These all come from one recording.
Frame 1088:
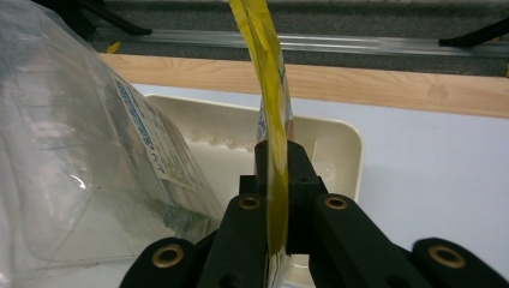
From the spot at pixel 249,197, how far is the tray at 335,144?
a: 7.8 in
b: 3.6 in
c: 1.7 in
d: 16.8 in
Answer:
a: 7.8 in
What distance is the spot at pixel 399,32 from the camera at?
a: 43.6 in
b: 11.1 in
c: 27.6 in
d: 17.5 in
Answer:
a: 43.6 in
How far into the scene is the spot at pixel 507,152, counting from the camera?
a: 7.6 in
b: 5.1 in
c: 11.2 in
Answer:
c: 11.2 in
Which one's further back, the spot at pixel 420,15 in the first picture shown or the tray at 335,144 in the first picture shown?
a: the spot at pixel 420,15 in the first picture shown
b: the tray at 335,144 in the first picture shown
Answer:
a: the spot at pixel 420,15 in the first picture shown
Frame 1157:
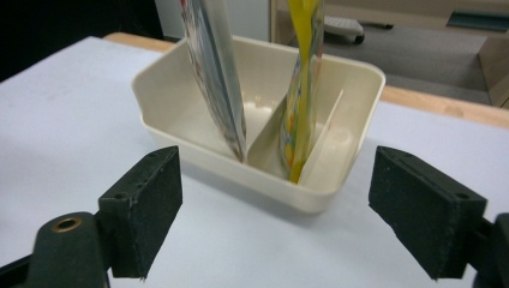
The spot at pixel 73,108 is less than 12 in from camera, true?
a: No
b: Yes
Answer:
a: No
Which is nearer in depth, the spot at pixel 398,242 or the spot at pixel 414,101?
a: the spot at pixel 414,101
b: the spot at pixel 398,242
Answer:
b: the spot at pixel 398,242
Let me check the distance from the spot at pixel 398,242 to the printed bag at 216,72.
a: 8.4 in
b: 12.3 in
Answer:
a: 8.4 in
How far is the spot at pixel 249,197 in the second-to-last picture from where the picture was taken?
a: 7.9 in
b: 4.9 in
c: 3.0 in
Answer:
c: 3.0 in
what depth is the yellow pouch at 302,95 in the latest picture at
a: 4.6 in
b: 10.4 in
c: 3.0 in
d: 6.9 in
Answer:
d: 6.9 in
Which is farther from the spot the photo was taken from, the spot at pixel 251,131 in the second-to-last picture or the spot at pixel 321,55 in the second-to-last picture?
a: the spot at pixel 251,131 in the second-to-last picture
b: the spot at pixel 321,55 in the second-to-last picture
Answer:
b: the spot at pixel 321,55 in the second-to-last picture
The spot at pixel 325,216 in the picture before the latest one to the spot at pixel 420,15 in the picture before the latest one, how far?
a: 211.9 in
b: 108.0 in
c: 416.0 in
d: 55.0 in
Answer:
d: 55.0 in
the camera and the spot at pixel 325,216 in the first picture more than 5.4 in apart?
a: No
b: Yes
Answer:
a: No
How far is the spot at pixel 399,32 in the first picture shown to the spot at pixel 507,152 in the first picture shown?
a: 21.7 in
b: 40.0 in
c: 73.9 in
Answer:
b: 40.0 in
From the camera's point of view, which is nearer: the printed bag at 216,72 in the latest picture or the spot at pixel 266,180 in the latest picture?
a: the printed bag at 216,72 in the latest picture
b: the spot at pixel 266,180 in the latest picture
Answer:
a: the printed bag at 216,72 in the latest picture
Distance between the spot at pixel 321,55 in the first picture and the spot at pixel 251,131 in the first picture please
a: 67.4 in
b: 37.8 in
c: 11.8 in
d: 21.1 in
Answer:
b: 37.8 in
